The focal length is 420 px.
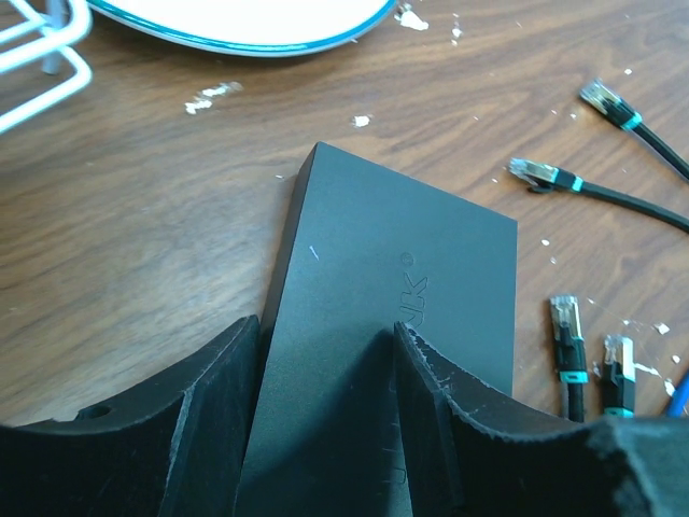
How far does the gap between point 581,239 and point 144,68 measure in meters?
0.239

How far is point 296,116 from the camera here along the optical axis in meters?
0.190

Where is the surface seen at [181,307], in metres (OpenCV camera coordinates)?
(-0.062, 0.017, 0.153)

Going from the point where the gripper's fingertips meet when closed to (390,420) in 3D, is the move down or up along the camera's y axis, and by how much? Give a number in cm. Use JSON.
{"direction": "down", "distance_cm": 3.0}

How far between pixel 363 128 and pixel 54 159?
0.419 feet

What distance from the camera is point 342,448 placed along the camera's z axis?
0.136 metres

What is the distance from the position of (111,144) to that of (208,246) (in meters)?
0.052

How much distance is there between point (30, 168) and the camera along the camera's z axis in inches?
5.73

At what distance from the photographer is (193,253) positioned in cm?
15.9

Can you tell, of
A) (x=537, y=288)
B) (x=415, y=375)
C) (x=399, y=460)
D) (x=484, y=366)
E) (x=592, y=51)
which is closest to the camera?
(x=415, y=375)

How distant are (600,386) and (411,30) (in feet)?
0.715

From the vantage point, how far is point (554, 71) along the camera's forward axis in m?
0.271

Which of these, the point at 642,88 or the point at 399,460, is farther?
the point at 642,88

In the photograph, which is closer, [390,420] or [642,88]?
[390,420]

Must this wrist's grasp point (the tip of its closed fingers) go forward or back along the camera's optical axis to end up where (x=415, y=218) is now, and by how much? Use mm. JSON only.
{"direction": "forward", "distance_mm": 21}

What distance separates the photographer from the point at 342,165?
162mm

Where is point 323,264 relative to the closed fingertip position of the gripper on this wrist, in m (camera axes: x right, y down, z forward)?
(-0.002, -0.024, 0.000)

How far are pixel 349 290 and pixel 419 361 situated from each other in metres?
0.048

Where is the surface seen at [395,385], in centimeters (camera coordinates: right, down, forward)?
(1.6, 4.4, 14.9)

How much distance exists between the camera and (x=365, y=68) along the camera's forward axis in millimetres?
212

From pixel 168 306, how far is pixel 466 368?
0.114 m

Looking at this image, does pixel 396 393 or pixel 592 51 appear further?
pixel 592 51

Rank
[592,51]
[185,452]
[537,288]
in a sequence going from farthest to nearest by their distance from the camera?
[592,51], [537,288], [185,452]

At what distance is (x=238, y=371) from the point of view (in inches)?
4.70

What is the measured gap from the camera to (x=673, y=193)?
0.945ft

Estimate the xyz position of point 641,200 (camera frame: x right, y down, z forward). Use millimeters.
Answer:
(184, -39, 264)

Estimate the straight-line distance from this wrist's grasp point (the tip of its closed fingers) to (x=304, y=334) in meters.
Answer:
0.011
